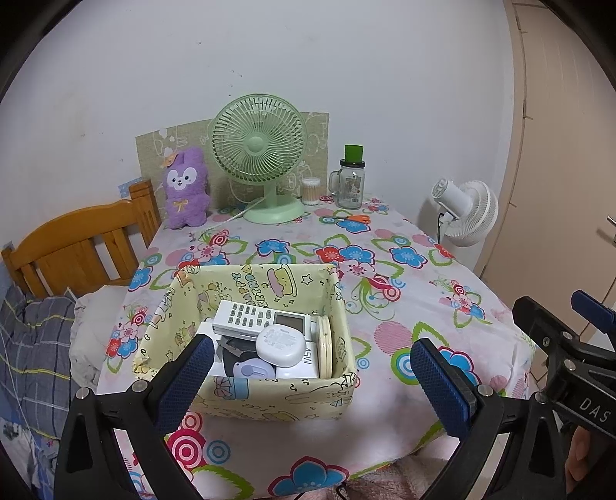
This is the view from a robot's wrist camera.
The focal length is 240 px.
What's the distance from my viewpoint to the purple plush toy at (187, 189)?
53.8 centimetres.
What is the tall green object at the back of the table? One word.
Fan
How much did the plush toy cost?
Can't tell from the photo.
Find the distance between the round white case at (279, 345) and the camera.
23.2 centimetres.
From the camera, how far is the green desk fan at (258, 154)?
44.6 centimetres.
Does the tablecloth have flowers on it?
Yes, it has a colorful floral pattern.
